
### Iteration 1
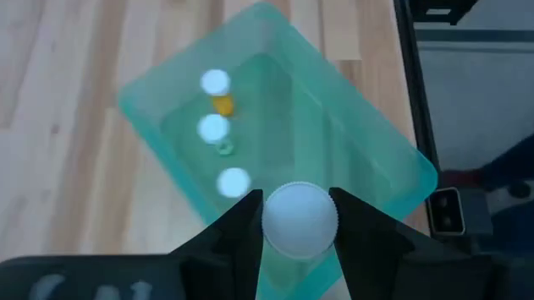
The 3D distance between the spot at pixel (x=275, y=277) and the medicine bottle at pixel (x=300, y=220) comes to 20.5 centimeters.
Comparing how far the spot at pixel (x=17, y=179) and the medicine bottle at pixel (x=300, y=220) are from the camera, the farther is the spot at pixel (x=17, y=179).
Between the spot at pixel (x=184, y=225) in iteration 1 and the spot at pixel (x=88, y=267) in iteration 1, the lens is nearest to the spot at pixel (x=88, y=267) in iteration 1.

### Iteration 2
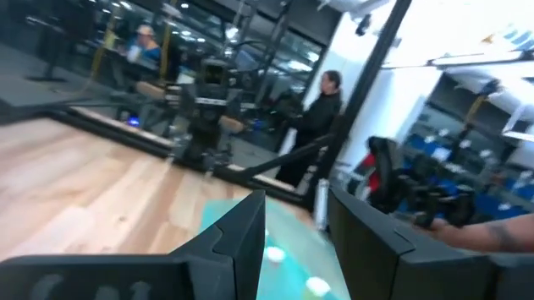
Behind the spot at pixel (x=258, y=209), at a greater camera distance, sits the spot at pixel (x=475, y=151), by 398.1 centimeters.
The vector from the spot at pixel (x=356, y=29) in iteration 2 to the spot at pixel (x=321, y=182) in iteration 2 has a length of 419.7 centimeters.
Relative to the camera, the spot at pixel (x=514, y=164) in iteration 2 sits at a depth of 397.9 centimeters.
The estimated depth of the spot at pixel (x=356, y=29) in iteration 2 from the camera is 429.2 centimeters.
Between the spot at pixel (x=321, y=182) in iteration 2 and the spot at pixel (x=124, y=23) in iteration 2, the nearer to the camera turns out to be the spot at pixel (x=321, y=182) in iteration 2.
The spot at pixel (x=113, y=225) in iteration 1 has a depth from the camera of 29.5 centimeters.
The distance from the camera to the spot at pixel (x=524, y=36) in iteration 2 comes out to 244.9 centimeters.
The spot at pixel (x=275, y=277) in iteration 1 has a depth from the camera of 27.0 centimeters.
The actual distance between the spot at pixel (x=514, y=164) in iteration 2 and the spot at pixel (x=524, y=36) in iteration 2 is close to 238.7 centimeters.
